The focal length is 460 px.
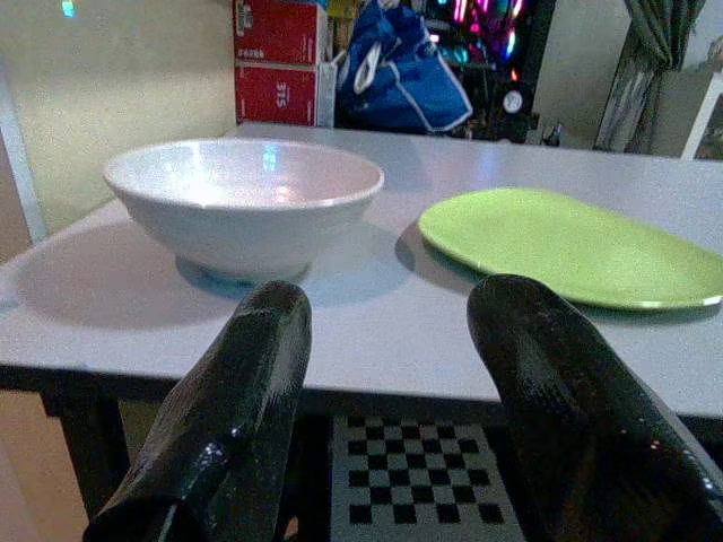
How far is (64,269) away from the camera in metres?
0.287

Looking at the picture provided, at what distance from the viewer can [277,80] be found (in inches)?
34.39

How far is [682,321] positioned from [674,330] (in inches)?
0.61

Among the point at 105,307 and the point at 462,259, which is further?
the point at 462,259

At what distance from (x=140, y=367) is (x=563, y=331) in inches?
7.57

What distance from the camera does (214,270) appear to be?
260 mm

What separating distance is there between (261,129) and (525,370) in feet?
2.622

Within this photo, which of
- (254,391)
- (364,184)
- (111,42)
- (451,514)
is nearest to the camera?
(254,391)

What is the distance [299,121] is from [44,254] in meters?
0.666

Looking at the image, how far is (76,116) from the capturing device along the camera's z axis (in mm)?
408

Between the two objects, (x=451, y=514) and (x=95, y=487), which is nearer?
(x=95, y=487)

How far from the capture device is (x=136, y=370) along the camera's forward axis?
0.204m

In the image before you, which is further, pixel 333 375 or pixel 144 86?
pixel 144 86

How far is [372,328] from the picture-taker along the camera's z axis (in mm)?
251

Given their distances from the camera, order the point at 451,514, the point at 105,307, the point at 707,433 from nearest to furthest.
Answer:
the point at 707,433
the point at 105,307
the point at 451,514

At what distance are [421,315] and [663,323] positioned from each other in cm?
14.8

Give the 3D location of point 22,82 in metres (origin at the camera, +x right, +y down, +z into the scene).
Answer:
(-0.257, -0.137, 0.346)

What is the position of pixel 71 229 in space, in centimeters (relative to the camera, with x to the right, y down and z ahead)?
(-21.5, -2.5, 33.9)

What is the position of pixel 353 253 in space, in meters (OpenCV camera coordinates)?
(-0.006, -0.007, 0.340)

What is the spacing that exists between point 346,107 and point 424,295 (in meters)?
0.735

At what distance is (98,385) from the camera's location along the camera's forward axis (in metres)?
0.201

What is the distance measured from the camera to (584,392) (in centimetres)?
6.3

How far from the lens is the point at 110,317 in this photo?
0.241 m
